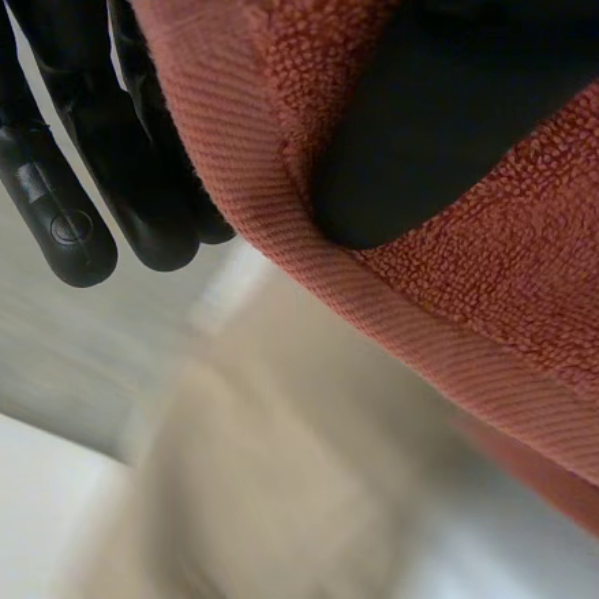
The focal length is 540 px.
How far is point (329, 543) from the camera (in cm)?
23.7
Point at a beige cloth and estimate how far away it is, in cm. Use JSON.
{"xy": [287, 472], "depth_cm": 25.2}
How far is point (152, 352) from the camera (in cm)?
66.6
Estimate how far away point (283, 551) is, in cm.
24.7
